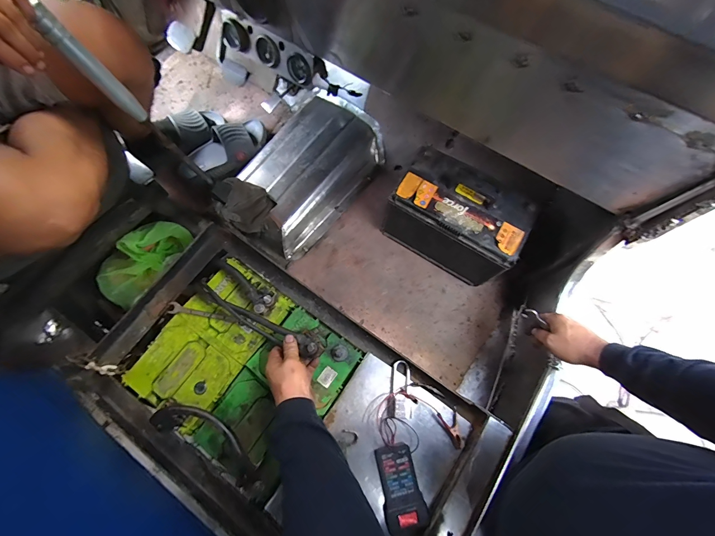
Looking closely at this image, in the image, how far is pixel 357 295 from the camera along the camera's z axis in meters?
0.80

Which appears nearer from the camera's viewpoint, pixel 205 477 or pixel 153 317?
pixel 205 477

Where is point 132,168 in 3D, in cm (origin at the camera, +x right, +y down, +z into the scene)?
(-52.2, -23.0, 72.5)

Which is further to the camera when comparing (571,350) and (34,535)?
(571,350)

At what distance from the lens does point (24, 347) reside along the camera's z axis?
0.70m

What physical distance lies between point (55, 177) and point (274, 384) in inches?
17.02

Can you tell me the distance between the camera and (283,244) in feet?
2.69

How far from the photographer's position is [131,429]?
53.3 cm

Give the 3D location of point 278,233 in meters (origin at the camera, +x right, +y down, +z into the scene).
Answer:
(-0.207, -0.090, 0.818)

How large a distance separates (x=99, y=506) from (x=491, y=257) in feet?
2.38

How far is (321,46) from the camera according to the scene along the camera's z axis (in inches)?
21.56

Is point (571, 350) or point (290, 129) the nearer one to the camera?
point (571, 350)

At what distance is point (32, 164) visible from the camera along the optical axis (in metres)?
0.43

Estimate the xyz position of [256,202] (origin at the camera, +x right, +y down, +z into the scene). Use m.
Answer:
(-0.254, -0.165, 0.783)

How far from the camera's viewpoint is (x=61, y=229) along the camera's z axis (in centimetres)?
44.3

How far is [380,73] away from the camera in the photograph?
1.728ft

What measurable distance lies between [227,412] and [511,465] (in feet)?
1.64

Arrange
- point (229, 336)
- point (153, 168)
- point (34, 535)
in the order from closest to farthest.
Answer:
point (34, 535), point (229, 336), point (153, 168)

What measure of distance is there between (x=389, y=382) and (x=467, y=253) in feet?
1.06

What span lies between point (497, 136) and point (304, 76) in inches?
15.43

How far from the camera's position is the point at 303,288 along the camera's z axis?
0.62m

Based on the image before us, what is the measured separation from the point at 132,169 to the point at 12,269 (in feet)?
0.98

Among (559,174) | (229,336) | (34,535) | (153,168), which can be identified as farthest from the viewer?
(153,168)
